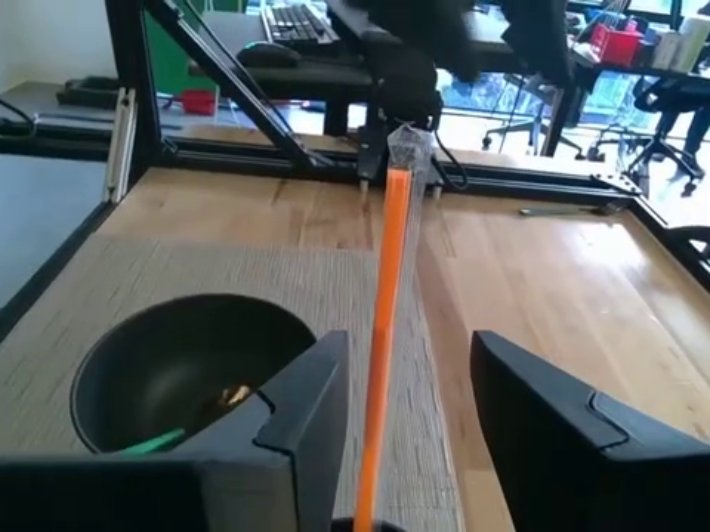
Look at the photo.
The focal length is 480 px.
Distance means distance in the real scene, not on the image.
If I drew a straight line from point [574, 309] to point [309, 282], how long would it be? Say it as you would aloud.
twenty-nine centimetres
how far away is point [315, 322] from the camera in this shot
Say it as you would aloud.
forty-six centimetres
Can you tell me whether point [574, 309] or point [479, 380] is closer to the camera?
point [479, 380]
Camera-to-point [494, 87] range? Say it as you would aloud.
three hundred twenty-two centimetres
